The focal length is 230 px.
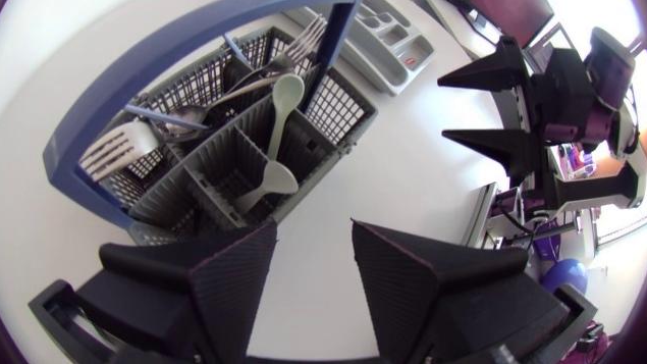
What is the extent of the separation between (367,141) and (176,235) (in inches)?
11.20

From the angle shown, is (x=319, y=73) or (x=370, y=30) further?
(x=370, y=30)

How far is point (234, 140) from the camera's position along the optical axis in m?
0.182

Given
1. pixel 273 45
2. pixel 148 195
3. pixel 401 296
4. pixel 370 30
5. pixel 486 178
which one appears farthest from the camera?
pixel 486 178

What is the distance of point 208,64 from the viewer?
17.4 centimetres

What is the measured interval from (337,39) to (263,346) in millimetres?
328

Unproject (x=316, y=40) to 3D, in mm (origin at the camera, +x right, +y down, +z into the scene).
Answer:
(-5, -122, 173)

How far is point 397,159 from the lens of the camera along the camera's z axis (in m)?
0.352

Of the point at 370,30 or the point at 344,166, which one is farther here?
the point at 370,30

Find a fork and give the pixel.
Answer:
(109, 152)

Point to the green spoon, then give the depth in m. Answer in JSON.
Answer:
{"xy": [277, 126], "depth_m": 0.196}

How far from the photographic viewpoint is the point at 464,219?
1.218ft

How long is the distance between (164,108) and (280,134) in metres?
0.115

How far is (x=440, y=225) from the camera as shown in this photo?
1.138 feet

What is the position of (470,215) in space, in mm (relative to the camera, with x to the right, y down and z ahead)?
(284, 70, 380)

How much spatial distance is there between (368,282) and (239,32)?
1.390ft

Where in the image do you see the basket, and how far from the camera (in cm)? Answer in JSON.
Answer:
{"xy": [191, 177], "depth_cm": 15.6}

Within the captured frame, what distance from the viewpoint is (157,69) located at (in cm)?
5.9

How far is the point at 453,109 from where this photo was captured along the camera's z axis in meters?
0.458

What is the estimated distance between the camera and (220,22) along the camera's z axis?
66mm
